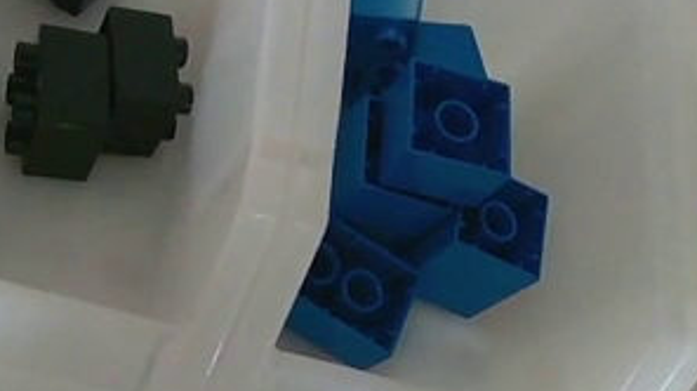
- Suppose the image were accidentally flipped top-to-bottom. On which side of centre would the blue lego at (481, 257) then be, right or left?
- Right
- Starting a slow upward pan at the bottom of the picture, which would a viewer see before the other: the blue brick at (446, 144) or the blue lego at (481, 257)?
- The blue lego
